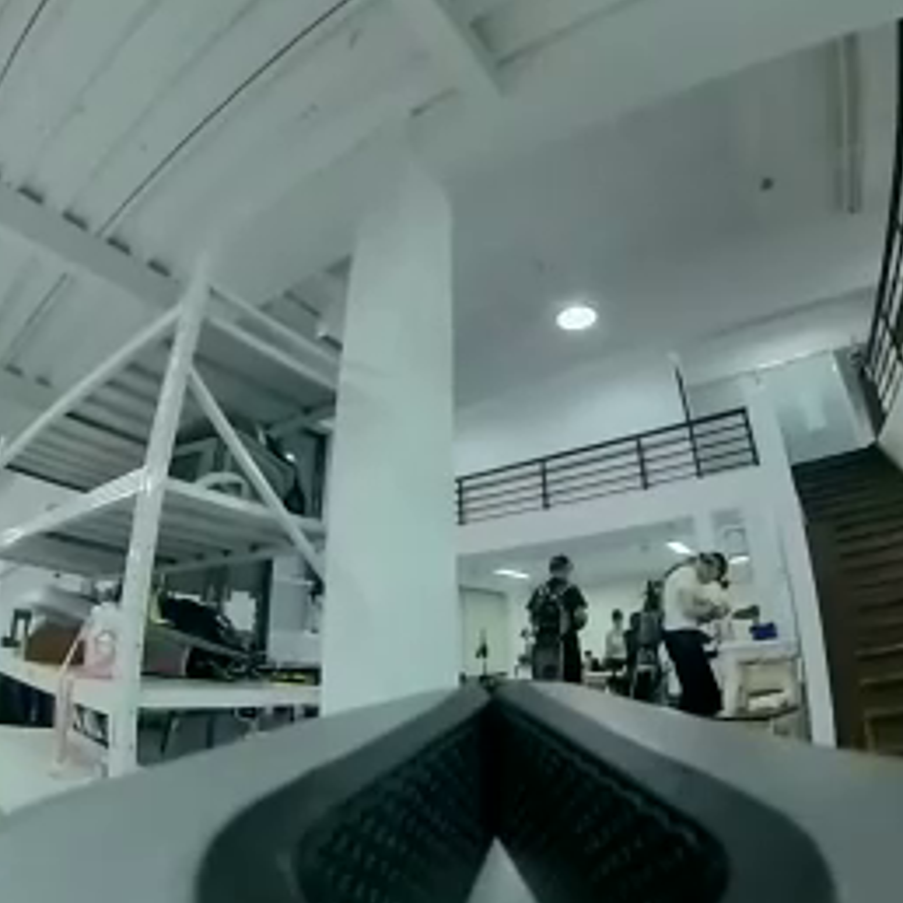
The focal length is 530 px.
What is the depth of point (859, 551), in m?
3.44
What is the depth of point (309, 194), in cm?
196.0
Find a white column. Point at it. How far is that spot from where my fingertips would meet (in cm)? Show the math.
Where the fingertips would meet: at (510, 675), depth ≈ 11.0 cm
White column: at (390, 456), depth ≈ 120.3 cm
Ahead = object depth - fingertip depth = 120.3 - 11.0 = 109.3 cm
Right of the fingertips ≈ -20.2 cm
Down from the fingertips ≈ 0.1 cm
Distance = sqrt(ahead^2 + right^2 + down^2) = sqrt(109.3^2 + (-20.2)^2 + 0.1^2) = 111.2 cm
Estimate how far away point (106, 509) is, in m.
1.00
